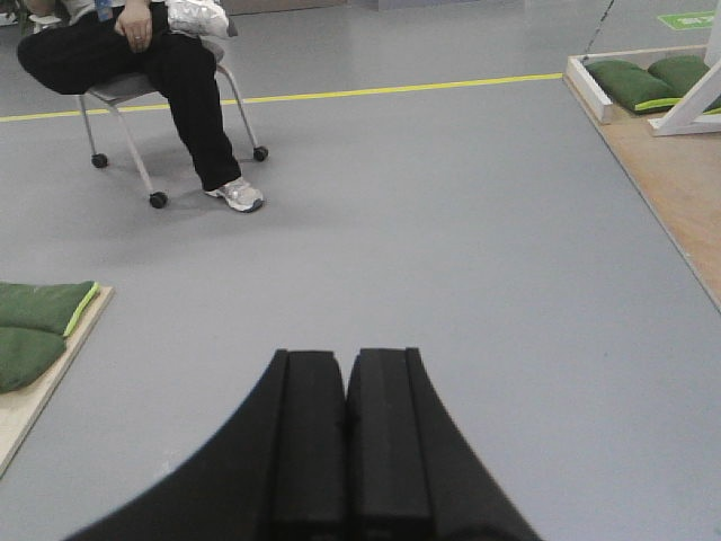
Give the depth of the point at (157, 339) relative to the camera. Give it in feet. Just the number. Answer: 4.7
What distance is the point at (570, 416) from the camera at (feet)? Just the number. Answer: 3.6
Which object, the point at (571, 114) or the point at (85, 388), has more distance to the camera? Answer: point at (571, 114)
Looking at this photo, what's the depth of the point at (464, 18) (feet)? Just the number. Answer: 11.0
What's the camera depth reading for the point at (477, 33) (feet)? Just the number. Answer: 10.2
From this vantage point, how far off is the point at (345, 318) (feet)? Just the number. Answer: 4.6
